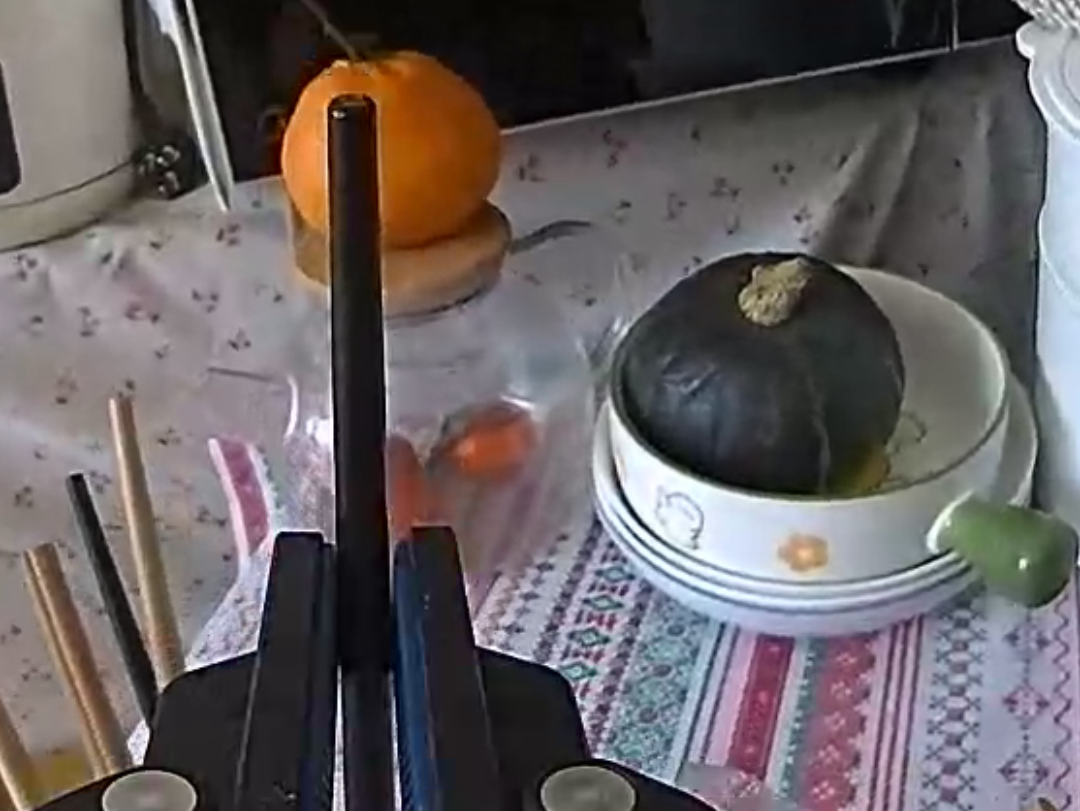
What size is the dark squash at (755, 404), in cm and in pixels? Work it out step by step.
Physical size ≈ 8.0 cm
Edges: (744, 489), (776, 255)
Apparent size = √((776 − 744)² + (489 − 255)²) = 236 px
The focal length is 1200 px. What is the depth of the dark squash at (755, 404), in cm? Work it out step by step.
Distance from the camera = focal length × physical size ÷ apparent size = 1200 × 8.0 ÷ 236 = 40.7 cm
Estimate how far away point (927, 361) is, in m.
0.411
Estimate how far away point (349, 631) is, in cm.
12.0
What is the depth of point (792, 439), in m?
0.374
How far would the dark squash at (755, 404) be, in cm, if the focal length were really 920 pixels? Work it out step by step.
Distance from the camera = focal length × physical size ÷ apparent size = 920 × 8.0 ÷ 236 = 31.2 cm
